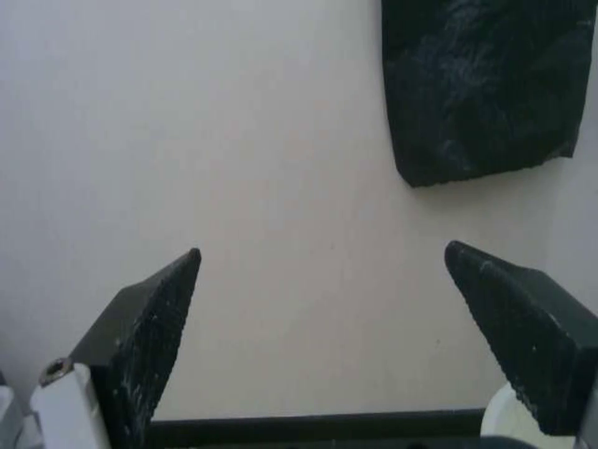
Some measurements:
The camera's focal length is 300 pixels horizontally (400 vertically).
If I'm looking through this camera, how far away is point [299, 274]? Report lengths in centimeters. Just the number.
60.3

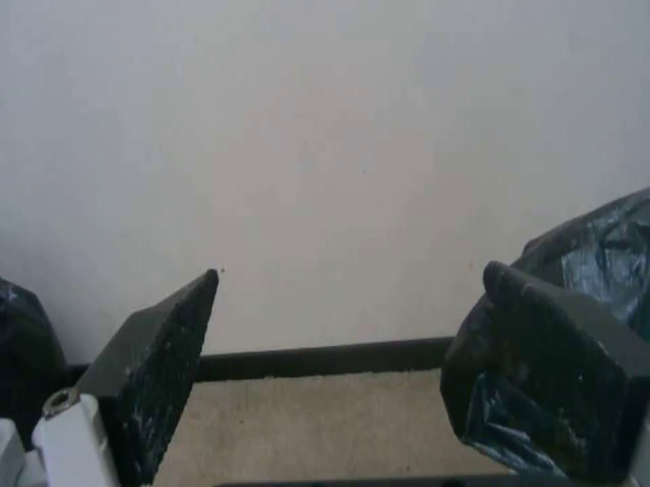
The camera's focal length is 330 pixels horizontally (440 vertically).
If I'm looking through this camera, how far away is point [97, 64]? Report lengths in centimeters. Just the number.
62.7

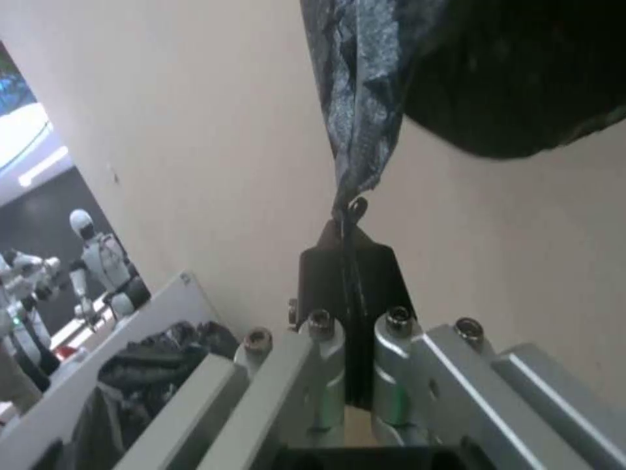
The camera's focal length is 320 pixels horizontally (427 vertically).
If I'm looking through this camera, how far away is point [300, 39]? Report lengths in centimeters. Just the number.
46.3

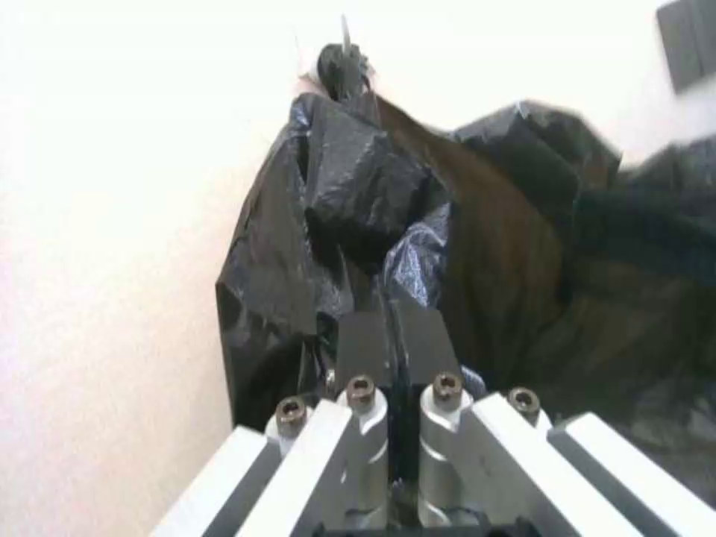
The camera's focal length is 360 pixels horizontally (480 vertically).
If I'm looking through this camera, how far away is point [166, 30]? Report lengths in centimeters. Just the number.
24.3

